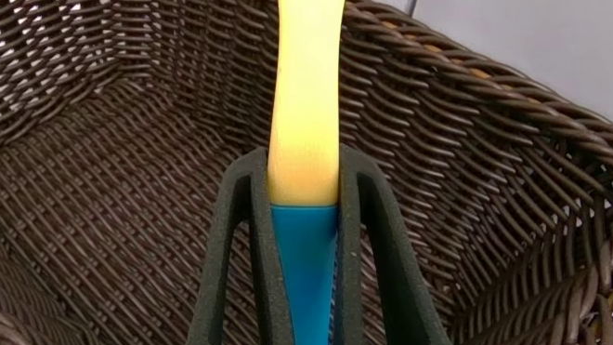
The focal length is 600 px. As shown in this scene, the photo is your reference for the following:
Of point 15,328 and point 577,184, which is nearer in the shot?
point 15,328

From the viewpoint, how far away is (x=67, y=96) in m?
0.319

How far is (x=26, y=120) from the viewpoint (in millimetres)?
304

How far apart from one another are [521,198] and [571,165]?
24 mm

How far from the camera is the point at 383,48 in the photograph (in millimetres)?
244

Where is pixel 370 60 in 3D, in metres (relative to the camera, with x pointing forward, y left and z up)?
(0.250, -0.025, 0.045)

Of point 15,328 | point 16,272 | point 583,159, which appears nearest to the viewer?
point 15,328

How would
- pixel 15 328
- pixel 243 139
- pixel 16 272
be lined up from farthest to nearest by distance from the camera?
1. pixel 243 139
2. pixel 16 272
3. pixel 15 328

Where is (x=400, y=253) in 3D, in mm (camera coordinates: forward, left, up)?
(93, -14, -12)

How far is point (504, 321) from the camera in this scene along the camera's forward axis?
0.213 metres

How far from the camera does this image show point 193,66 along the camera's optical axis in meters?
0.322

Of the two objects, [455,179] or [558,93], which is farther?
[455,179]

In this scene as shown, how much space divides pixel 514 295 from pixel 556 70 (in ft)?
0.264

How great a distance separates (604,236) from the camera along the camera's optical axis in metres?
0.192

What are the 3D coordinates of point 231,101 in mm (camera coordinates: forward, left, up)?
(312, 39, 36)

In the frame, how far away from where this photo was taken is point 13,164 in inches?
11.44

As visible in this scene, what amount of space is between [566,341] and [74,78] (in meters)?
0.269

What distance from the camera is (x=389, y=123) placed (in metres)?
0.258

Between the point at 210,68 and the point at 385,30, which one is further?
the point at 210,68

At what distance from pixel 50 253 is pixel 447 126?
178 mm

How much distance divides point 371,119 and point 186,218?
97mm

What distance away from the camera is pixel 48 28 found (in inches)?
11.80

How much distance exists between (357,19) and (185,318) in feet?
0.462
